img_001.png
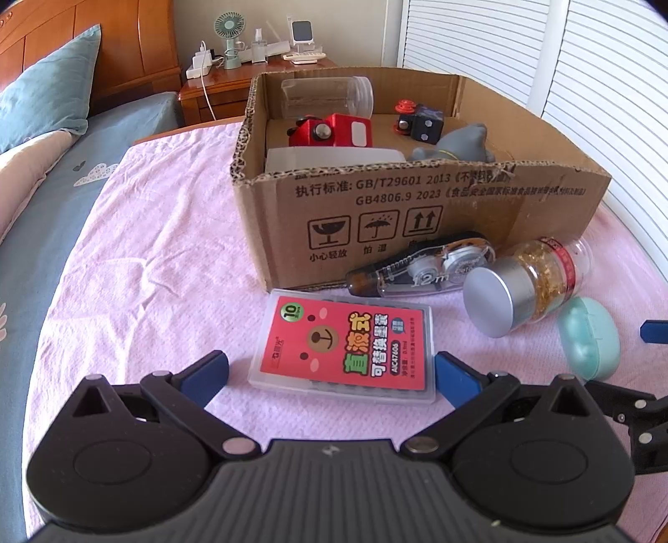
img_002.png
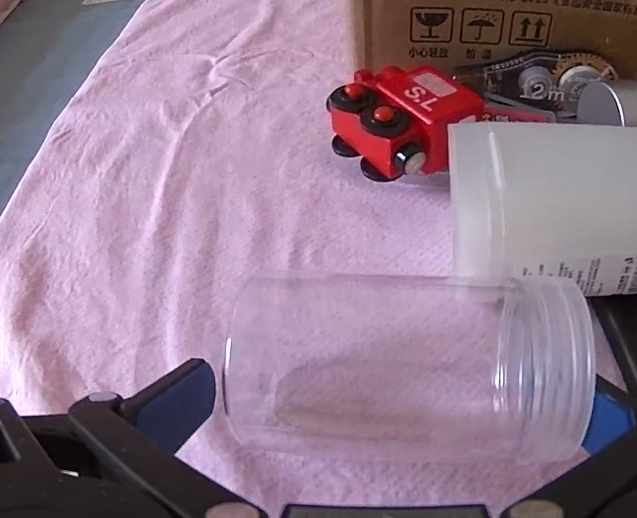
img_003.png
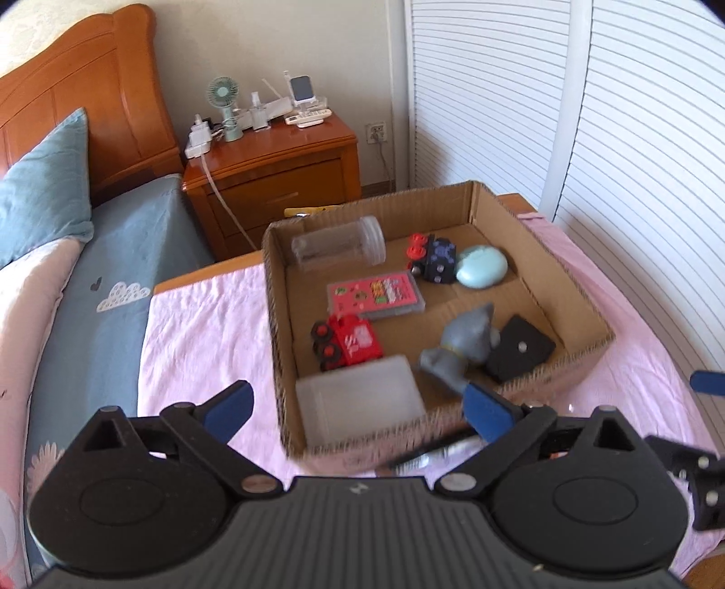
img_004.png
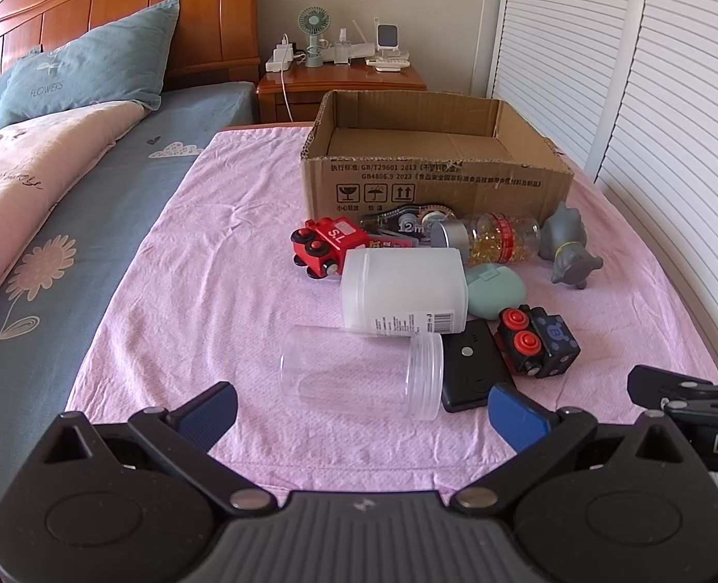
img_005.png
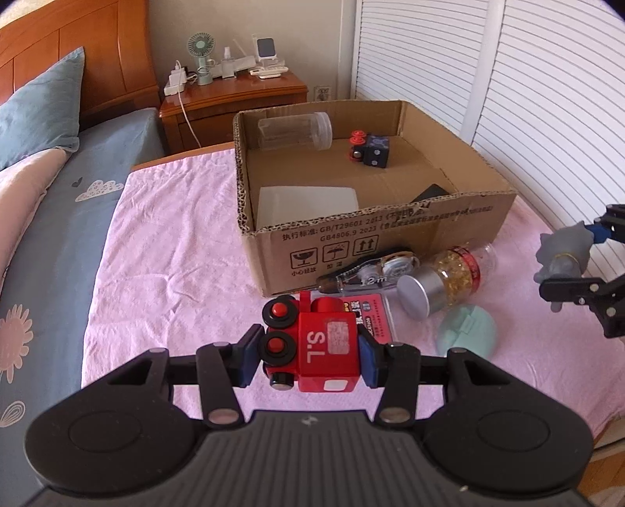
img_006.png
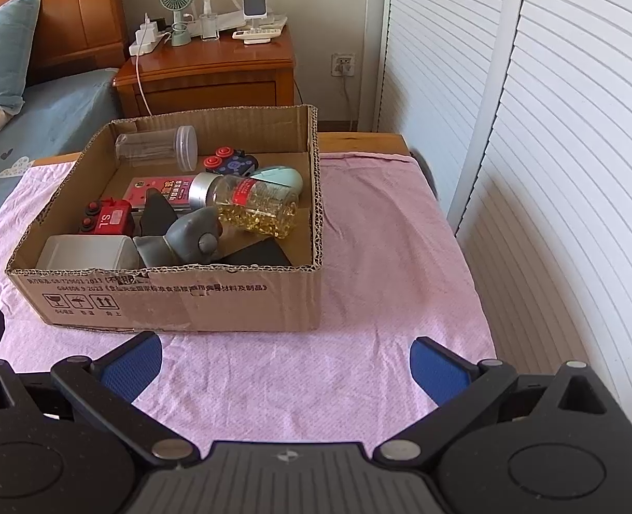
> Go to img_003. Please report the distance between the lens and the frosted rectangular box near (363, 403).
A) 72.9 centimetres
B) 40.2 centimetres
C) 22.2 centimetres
C
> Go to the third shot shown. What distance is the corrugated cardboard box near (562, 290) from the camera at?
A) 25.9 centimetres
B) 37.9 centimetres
A
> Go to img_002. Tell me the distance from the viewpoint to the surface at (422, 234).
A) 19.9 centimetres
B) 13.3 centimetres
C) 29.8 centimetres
A
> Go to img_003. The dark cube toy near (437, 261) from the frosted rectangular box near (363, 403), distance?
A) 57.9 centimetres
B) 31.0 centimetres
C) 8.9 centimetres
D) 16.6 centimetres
D
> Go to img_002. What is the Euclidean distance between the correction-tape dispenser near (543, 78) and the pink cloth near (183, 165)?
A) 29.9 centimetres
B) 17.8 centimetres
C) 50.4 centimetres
B
